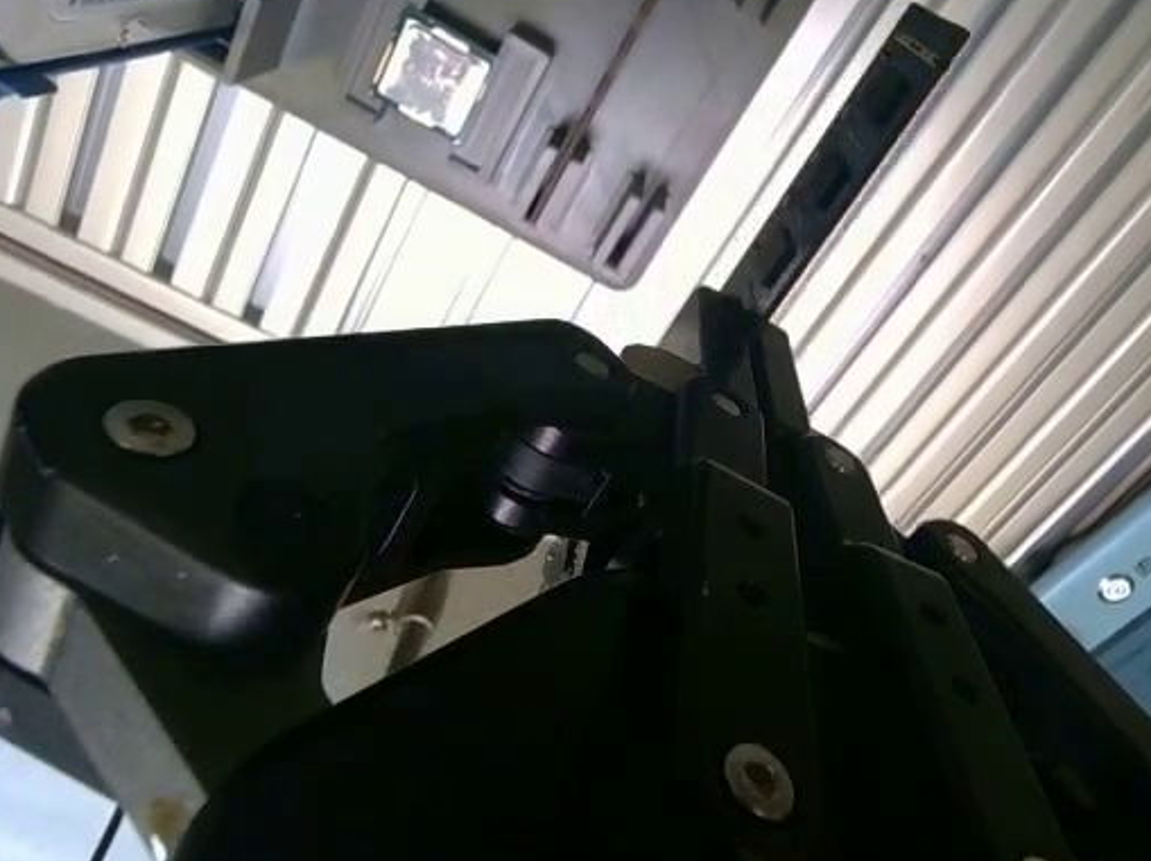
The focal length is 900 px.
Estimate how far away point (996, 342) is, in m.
0.396
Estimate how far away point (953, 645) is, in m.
0.086
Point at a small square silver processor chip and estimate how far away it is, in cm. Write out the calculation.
Location: (435, 71)
Edges: (386, 52), (477, 98)
Apparent size = sqrt((477 - 386)^2 + (98 - 52)^2) = 102 px
True size: about 3.6 cm
Distance = focal length * true size / apparent size = 900 * 3.6 / 102 = 31.8 cm
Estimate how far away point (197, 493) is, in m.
0.069
